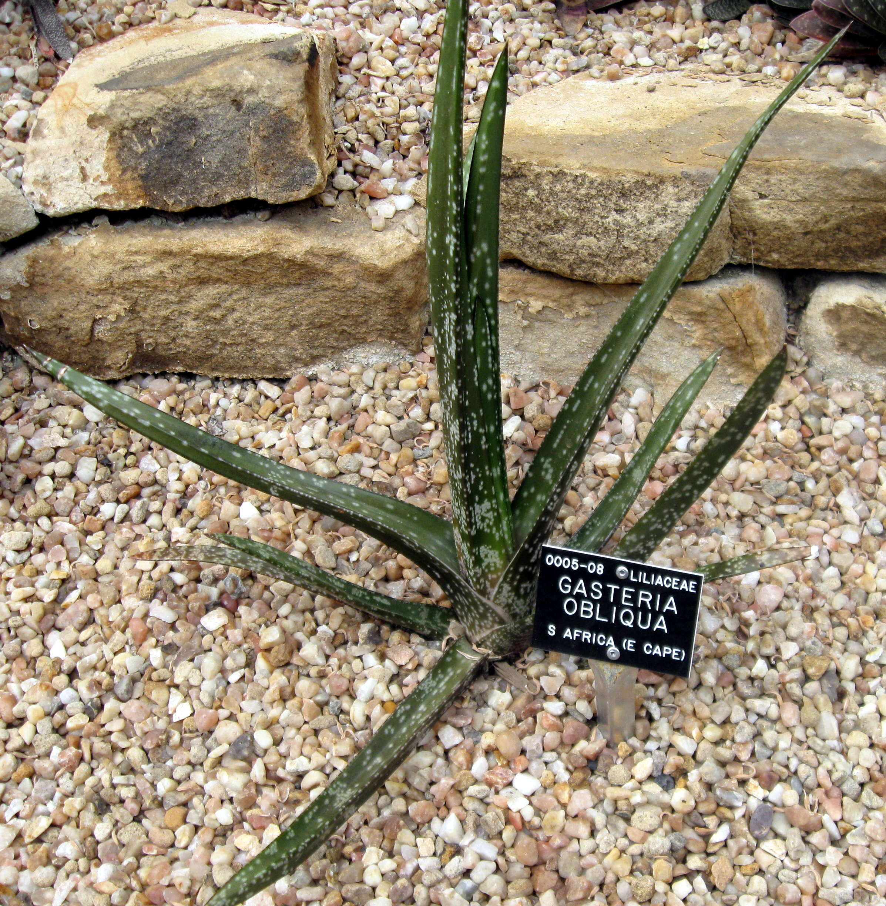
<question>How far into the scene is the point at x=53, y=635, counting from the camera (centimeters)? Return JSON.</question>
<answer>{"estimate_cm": 87.8}</answer>
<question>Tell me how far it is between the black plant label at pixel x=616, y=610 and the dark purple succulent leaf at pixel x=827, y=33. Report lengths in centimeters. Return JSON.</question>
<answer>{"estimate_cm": 50.5}</answer>
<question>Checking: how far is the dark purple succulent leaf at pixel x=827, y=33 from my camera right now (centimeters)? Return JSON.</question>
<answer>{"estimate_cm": 99.5}</answer>
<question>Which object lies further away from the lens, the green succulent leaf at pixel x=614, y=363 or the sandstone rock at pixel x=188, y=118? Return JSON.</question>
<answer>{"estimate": "sandstone rock"}</answer>
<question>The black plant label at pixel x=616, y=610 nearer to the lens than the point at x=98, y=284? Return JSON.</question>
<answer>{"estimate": true}</answer>
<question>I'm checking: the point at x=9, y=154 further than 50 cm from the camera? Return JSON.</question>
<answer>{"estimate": true}</answer>
